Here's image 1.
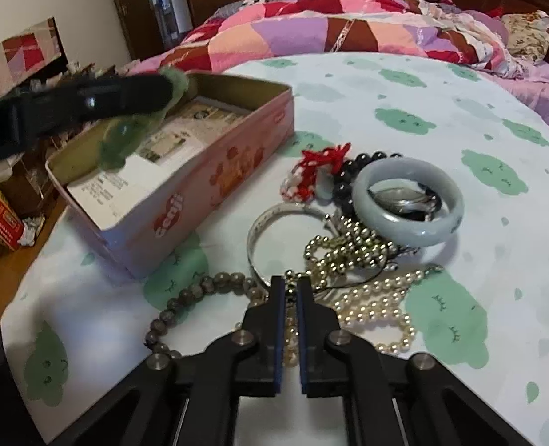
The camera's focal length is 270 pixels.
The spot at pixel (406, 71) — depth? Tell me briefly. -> Close to 12.6 inches.
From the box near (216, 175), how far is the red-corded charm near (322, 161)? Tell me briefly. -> Estimated: 3.0 inches.
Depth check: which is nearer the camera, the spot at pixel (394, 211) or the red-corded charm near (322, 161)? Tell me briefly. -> The spot at pixel (394, 211).
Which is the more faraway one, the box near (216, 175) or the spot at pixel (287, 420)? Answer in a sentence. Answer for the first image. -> That's the box near (216, 175).
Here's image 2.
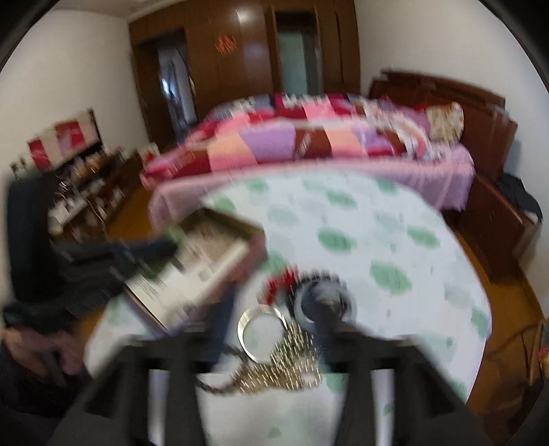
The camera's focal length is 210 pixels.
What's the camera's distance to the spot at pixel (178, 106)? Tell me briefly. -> Estimated at 138.9 inches.
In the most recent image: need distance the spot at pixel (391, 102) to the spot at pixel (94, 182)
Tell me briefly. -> approx 118.3 inches
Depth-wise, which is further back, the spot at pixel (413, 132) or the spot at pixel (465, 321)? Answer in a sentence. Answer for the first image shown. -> The farther one is the spot at pixel (413, 132).
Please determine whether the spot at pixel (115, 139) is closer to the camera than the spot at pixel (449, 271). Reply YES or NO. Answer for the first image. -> YES
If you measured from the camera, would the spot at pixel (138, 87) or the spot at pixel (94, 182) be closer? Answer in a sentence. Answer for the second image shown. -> I'd say the spot at pixel (94, 182).
